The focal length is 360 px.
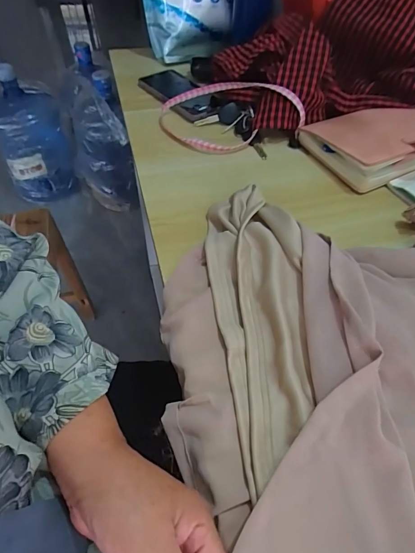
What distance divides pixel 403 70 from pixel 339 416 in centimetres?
52.8

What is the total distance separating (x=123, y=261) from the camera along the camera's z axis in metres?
1.34

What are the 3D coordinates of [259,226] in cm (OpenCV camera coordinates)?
(6.0, -5.7, 40.9)

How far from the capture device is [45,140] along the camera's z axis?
1287 millimetres

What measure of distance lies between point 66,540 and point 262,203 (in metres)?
0.36

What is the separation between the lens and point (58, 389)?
9.80 inches

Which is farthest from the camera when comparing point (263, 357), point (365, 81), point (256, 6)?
point (256, 6)

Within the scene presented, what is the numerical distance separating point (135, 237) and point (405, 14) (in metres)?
1.05

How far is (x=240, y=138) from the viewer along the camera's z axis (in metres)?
0.56

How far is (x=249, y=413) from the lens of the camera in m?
0.31

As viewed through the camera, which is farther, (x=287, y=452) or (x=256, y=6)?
(x=256, y=6)

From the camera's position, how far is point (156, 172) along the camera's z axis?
1.692 ft

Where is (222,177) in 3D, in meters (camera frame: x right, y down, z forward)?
(0.021, -0.138, 0.495)

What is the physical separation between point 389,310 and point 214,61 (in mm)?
523

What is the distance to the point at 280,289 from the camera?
0.36 meters

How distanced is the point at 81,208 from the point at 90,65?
54.4 centimetres

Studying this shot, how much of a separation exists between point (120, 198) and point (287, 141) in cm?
98.8

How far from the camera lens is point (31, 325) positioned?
26.7 cm

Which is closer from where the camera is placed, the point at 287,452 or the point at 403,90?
the point at 287,452

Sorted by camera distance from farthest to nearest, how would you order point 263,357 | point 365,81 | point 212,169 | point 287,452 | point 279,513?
point 365,81 > point 212,169 > point 263,357 > point 287,452 > point 279,513

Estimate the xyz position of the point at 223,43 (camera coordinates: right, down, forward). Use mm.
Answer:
(32, -458, 695)

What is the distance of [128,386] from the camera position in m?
0.53

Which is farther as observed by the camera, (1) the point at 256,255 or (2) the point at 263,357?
(1) the point at 256,255
